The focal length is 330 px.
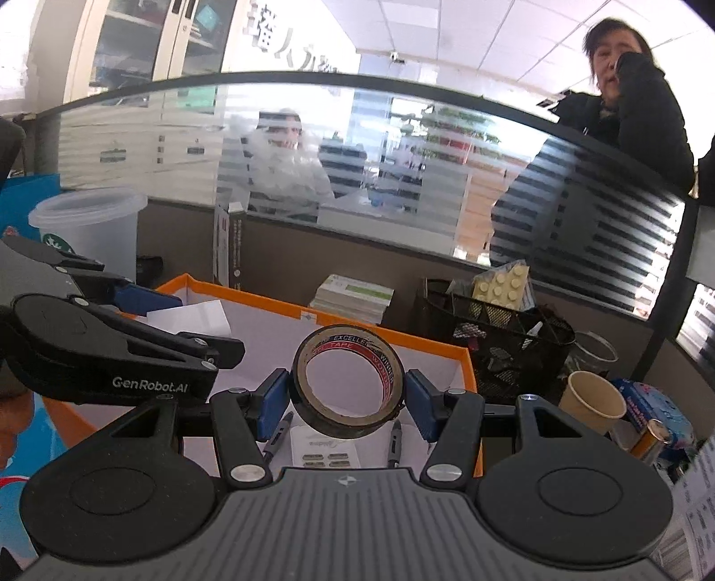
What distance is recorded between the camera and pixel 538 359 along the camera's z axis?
0.333 metres

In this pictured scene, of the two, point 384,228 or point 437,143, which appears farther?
point 384,228

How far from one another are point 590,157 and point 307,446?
478 millimetres

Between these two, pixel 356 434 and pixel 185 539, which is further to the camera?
pixel 356 434

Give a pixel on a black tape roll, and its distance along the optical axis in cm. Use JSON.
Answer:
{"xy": [346, 380], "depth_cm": 31.3}

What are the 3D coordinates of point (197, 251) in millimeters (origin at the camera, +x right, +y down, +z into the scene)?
(-247, -76, 521)

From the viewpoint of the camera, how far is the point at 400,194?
0.422 metres

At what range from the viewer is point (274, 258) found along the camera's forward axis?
0.491 m

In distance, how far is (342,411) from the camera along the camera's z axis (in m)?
0.326

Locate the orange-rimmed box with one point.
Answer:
(313, 309)

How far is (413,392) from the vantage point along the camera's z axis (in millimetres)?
124

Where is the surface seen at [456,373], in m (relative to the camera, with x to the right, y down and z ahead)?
(0.098, 0.067, 0.277)

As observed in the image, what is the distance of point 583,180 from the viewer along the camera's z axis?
13.41 inches

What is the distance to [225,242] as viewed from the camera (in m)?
0.430

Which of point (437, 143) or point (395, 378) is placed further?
point (437, 143)

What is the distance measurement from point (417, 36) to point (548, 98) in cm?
215.7

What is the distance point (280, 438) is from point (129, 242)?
0.287 m

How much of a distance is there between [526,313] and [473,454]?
39.0 centimetres

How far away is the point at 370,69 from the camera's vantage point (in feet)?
13.064
